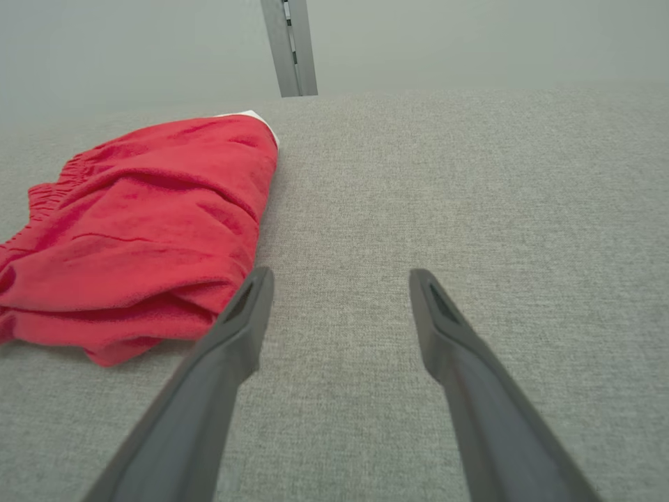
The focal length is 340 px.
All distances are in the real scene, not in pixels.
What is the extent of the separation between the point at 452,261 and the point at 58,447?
197 mm

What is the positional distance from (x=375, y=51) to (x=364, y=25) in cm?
4.5

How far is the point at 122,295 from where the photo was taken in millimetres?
141

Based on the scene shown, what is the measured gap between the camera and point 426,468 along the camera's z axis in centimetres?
12.2

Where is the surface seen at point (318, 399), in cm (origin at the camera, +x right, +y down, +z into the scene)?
(-0.6, 6.0, 14.1)

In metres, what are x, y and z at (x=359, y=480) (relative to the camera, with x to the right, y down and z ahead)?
(0.009, 0.081, 0.122)

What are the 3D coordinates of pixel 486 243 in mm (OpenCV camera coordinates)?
(81, -4, 187)

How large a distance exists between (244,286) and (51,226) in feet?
0.436

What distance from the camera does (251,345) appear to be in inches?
3.28

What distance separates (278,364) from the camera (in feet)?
0.497

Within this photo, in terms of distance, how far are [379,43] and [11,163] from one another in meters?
0.558

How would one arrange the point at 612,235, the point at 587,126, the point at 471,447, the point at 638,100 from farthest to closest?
the point at 638,100 > the point at 587,126 > the point at 612,235 > the point at 471,447

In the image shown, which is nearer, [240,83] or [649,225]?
[649,225]

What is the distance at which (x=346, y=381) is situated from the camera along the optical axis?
14.4 cm

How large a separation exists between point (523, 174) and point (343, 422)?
190 mm

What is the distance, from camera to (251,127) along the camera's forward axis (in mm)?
228

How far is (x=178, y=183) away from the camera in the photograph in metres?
0.171

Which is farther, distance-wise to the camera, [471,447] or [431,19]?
[431,19]

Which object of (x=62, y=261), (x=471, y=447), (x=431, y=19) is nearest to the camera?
(x=471, y=447)

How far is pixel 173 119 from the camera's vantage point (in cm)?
36.3

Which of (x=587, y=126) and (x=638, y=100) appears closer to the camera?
(x=587, y=126)

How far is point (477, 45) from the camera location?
589 mm

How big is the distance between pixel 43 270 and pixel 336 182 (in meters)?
0.166
